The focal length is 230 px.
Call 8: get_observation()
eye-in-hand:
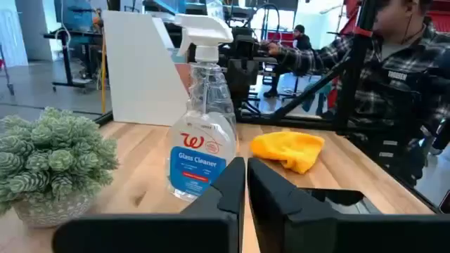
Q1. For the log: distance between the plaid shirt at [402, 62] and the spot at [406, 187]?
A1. 46.8 centimeters

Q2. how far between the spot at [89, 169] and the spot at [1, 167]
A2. 7.8 centimeters

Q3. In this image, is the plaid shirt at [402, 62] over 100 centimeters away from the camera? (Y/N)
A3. N

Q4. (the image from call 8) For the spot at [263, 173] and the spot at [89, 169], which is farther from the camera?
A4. the spot at [89, 169]

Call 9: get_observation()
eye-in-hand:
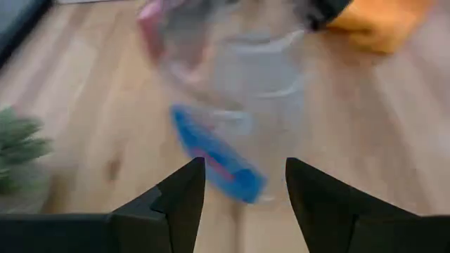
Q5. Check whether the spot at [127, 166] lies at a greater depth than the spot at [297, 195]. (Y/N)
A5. Y

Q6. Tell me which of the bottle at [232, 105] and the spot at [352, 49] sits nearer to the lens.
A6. the bottle at [232, 105]

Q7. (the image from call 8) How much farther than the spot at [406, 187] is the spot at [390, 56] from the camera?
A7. 27.4 centimeters

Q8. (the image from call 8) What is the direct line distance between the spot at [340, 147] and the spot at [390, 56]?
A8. 37.6 centimeters

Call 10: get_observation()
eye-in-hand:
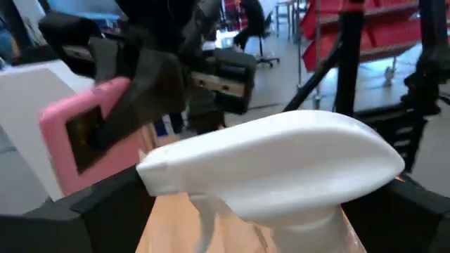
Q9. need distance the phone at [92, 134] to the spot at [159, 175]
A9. 8.7 centimeters

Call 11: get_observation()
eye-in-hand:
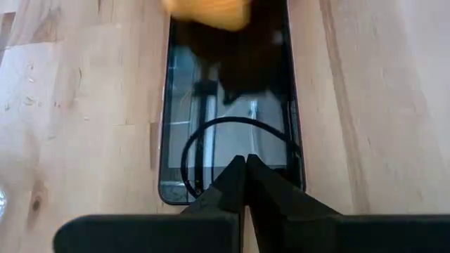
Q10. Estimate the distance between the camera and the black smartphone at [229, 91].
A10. 12.9 centimeters

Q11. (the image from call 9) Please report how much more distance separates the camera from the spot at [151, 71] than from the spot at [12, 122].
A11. 13.2 centimeters

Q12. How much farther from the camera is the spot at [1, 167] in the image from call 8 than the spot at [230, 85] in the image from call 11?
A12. 10.0 centimeters

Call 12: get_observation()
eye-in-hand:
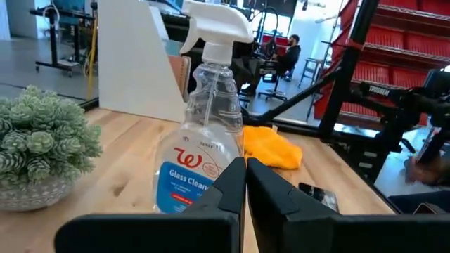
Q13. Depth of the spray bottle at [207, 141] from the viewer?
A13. 24.9 centimeters

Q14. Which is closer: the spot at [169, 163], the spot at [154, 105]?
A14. the spot at [169, 163]

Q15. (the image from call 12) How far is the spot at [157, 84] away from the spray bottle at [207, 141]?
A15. 42.7 centimeters

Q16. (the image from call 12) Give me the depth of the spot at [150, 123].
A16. 60.8 centimeters

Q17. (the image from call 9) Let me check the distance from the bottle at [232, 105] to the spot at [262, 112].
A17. 3.8 centimeters

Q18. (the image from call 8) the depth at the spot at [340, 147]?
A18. 62.5 centimeters

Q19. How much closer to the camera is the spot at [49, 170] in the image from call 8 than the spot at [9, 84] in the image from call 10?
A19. 10.2 centimeters

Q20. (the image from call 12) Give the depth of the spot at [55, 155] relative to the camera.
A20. 25.2 centimeters

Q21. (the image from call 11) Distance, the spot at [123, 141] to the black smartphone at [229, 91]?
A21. 6.6 centimeters

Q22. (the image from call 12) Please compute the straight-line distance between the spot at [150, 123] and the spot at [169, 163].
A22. 37.1 centimeters

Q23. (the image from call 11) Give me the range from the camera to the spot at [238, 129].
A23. 12.3 centimeters

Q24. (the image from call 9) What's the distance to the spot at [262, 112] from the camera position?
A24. 27.8 centimeters

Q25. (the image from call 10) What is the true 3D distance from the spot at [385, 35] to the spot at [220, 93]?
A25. 266.8 centimeters

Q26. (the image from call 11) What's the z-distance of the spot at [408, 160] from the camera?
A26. 10.7 centimeters

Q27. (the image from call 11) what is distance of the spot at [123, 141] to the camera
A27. 12.9 centimeters

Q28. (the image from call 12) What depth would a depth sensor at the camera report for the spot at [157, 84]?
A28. 61.9 centimeters

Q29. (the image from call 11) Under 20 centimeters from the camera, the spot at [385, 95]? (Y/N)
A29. Y

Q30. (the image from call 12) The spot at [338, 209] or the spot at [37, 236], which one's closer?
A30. the spot at [37, 236]

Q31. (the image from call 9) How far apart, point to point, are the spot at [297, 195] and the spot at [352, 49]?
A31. 32.3 centimeters

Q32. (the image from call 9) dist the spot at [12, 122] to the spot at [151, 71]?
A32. 17.0 centimeters

